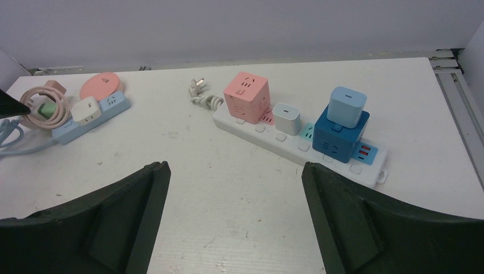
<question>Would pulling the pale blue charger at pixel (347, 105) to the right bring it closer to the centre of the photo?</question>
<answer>no</answer>
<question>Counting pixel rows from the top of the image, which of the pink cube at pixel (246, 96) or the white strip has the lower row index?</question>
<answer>the pink cube</answer>
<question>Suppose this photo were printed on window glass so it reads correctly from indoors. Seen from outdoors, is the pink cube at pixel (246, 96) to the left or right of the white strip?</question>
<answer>right</answer>
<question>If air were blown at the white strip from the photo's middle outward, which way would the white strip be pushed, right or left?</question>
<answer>right</answer>
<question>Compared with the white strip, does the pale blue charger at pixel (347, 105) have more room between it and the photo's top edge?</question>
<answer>no</answer>
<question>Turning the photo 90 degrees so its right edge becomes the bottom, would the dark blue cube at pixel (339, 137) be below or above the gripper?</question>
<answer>below</answer>
